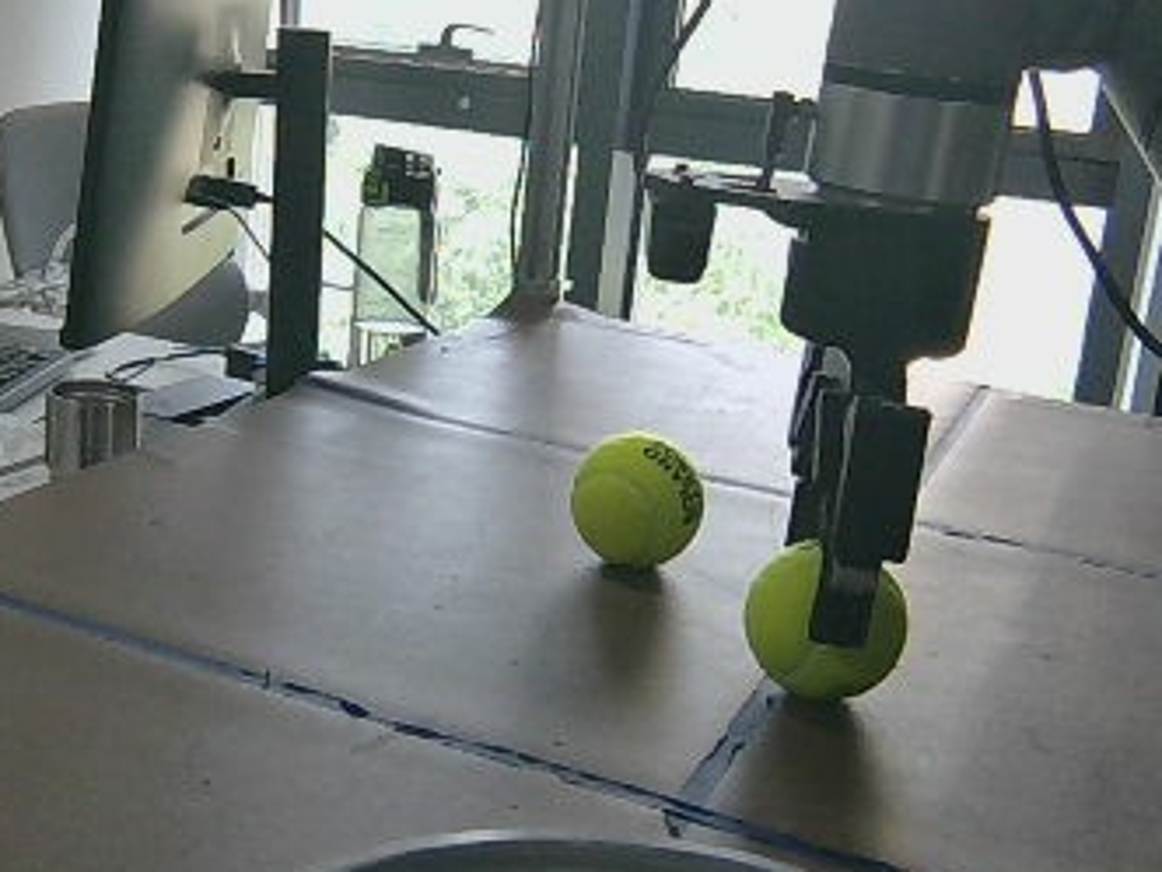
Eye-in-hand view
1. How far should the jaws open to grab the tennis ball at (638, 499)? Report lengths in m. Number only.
0.064
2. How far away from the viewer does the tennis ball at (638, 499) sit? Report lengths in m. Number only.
0.799
